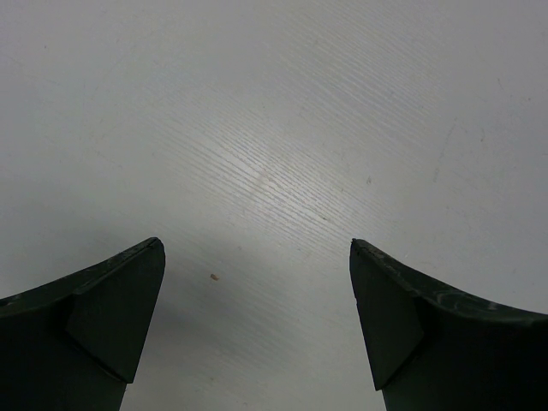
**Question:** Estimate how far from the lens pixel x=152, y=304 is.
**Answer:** roughly 13.6 cm

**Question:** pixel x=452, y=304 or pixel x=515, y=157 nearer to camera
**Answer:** pixel x=452, y=304

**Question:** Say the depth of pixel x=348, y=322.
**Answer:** roughly 28.2 cm

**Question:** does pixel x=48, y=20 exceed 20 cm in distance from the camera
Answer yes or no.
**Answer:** yes

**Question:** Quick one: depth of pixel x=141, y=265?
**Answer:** roughly 12.3 cm

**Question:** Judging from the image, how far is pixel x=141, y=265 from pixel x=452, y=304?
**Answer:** roughly 10.0 cm

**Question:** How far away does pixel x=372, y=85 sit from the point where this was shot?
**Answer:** roughly 29.1 cm

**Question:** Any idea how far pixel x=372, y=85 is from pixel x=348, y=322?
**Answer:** roughly 20.4 cm

